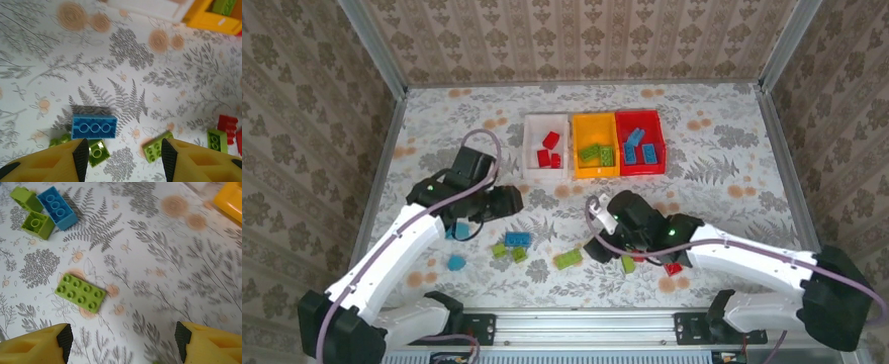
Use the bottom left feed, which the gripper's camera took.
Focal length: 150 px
**Question:** Check the length of the long lime brick at (x=80, y=292).
**Answer:** 6.4 centimetres

**Question:** teleop here, will the long lime brick at (x=80, y=292) fit between the pads at 6 centimetres open? Yes or no?
**Answer:** yes

**Question:** How far does the camera sit from the long lime brick at (x=80, y=292)?
**Answer:** 19.5 centimetres

**Question:** Estimate the true distance between the blue brick at (x=57, y=207) and the long lime brick at (x=80, y=292).
**Answer:** 13.0 centimetres

